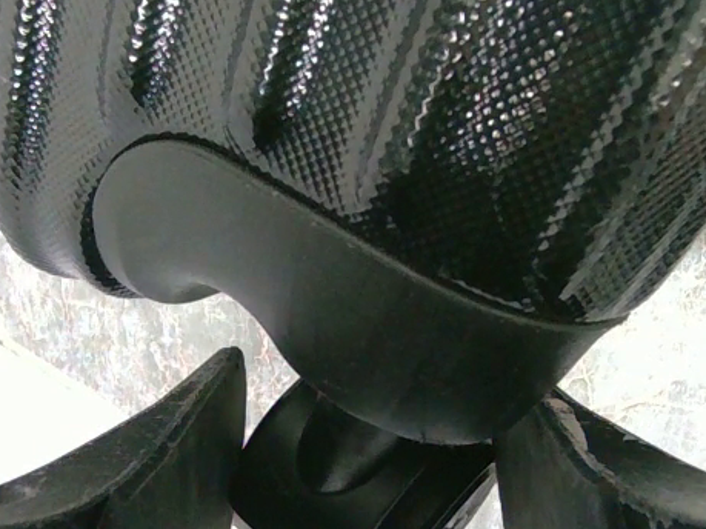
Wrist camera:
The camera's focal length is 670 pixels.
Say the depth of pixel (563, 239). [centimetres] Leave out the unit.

7.5

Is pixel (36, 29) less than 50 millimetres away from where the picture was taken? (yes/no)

no

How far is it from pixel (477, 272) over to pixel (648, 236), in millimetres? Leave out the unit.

21

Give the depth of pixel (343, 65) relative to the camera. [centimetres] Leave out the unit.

7.5

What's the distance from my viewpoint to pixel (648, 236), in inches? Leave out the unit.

3.0

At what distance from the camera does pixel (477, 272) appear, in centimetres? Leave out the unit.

7.9

